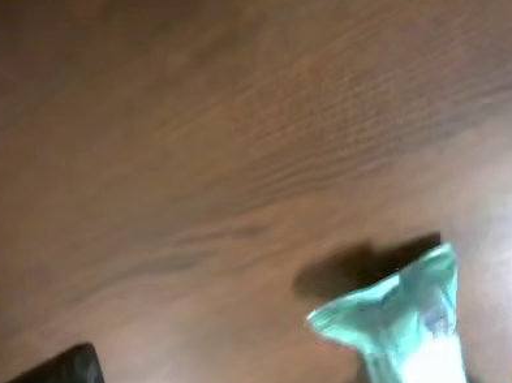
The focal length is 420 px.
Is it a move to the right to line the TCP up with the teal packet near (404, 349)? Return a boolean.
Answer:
true
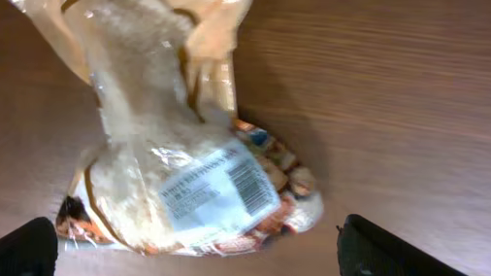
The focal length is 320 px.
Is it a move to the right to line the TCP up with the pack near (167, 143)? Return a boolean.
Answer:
false
